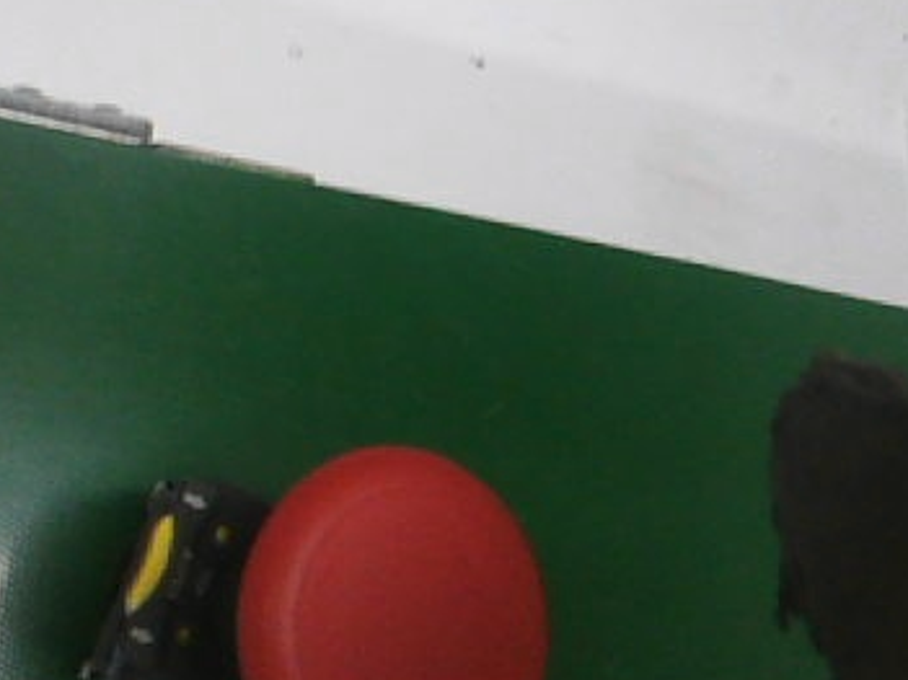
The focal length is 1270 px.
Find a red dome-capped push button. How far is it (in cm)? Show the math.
Pixel: (391, 593)
Endpoints: (239, 629), (547, 629)
Size in the image = 547 - 239 = 308 px
Actual size ≈ 3.8 cm
Depth = focal length × actual size / size in the image = 1270 × 3.8 / 308 = 15.7 cm
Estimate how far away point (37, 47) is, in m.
0.29
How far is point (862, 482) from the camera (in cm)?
9.1
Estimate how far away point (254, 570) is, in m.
0.15
